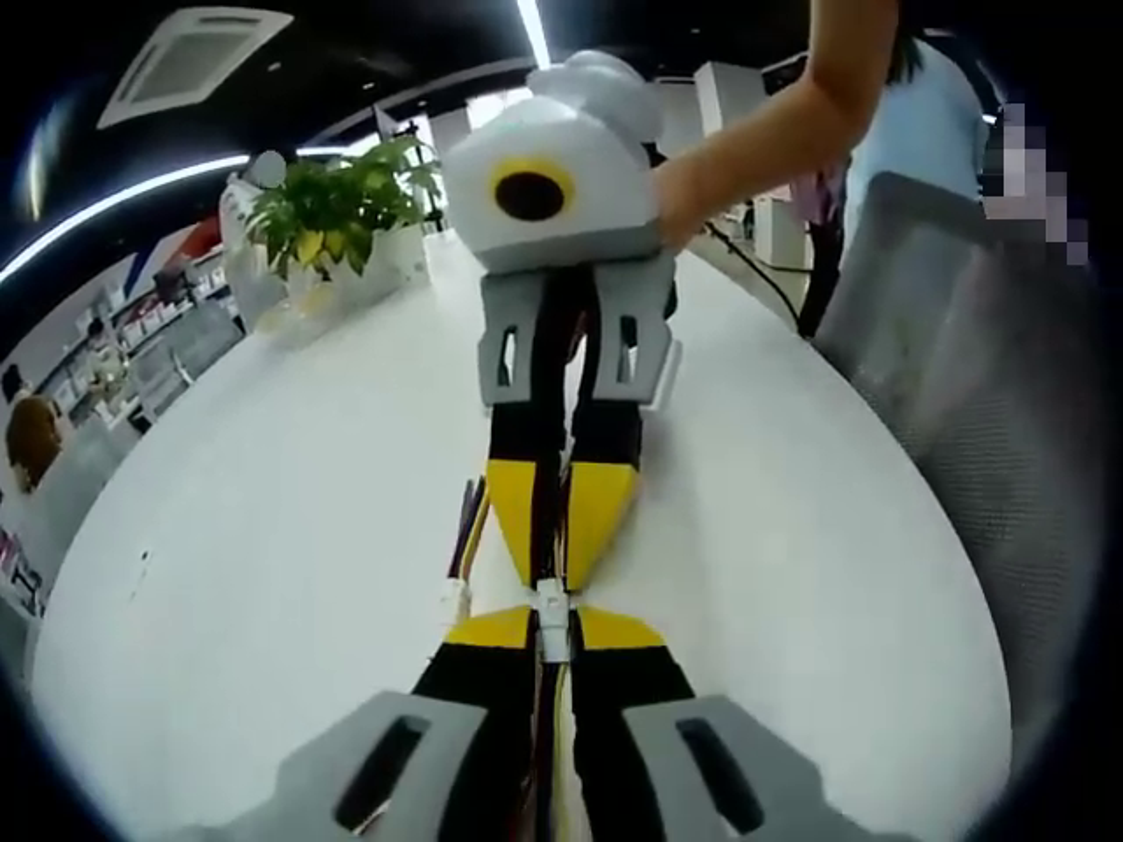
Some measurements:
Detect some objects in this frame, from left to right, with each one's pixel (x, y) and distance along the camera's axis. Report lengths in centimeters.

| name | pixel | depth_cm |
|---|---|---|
| green potted plant | [351, 223] | 45.1 |
| white planter box | [397, 260] | 54.4 |

